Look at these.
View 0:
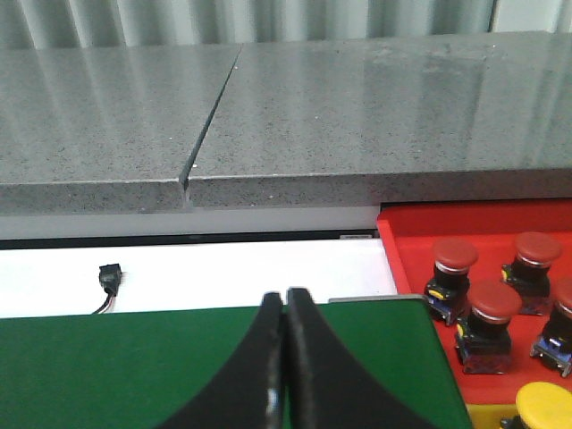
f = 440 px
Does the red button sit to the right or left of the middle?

right

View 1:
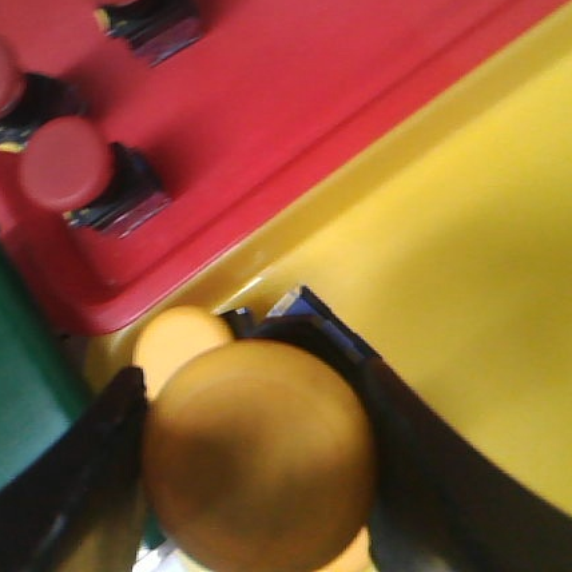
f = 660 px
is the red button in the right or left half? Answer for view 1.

left

